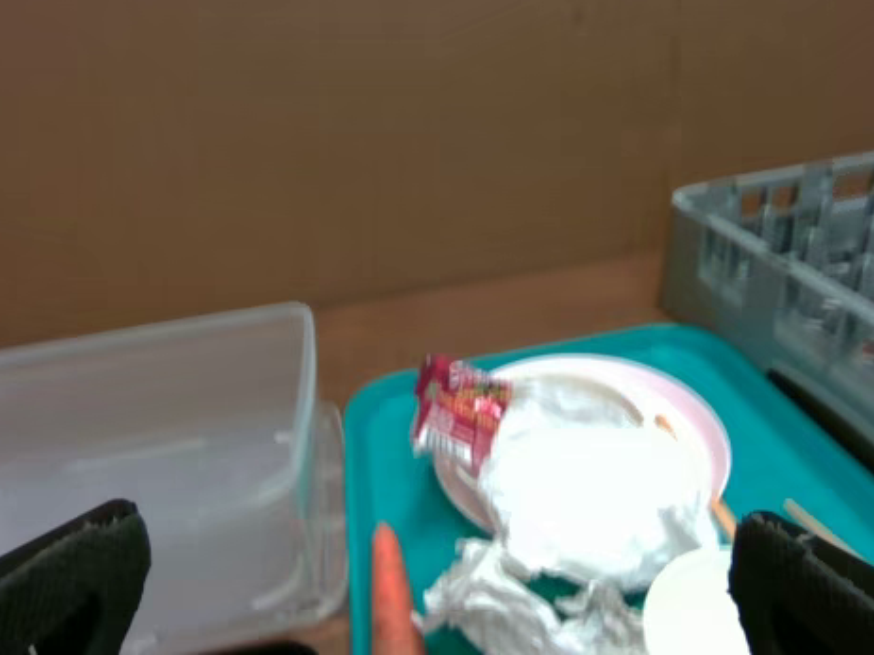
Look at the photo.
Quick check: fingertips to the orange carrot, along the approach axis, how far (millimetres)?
152
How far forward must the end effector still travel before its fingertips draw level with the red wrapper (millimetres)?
247
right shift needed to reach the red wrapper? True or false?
True
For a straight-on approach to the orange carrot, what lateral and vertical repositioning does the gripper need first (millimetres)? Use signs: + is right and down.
-23, 194
